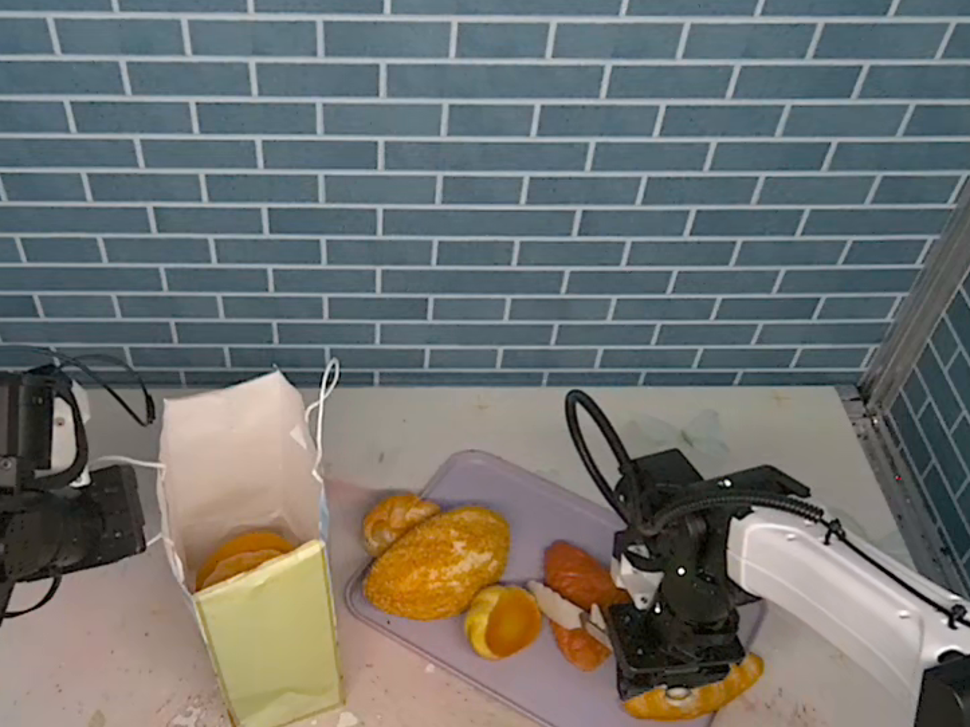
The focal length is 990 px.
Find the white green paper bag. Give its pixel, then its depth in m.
(242, 458), 0.932 m
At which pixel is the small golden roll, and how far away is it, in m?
(387, 522), 1.043 m
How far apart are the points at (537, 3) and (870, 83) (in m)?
0.346
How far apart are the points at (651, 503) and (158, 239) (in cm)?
64.1
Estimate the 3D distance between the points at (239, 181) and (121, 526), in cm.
50.6
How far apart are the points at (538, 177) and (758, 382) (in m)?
0.440
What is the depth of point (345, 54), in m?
0.946
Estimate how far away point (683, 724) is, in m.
0.942
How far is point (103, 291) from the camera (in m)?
1.173
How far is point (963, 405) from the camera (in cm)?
112.3
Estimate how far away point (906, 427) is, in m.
1.238
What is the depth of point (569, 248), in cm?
112.5
